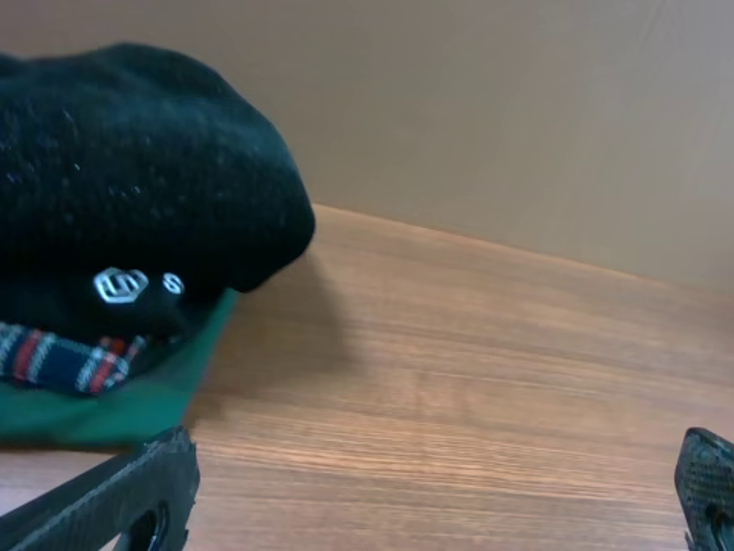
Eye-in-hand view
How should I move — left/right, up/down — so the gripper aims at the black knit garment located at (126, 170)? Answer: That's 15.7 centimeters left and 1.1 centimeters up.
How much more must the gripper move forward for its fingers to be level with the black knit garment located at (126, 170)? Answer: Looks like 17.4 centimeters.
Is the striped cloth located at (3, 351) left or right of the gripper, and by how much? Answer: Roughly 21.2 centimeters left for the striped cloth.
Check: the dark green garment located at (6, 414) lies to the left of the end effector? Answer: yes
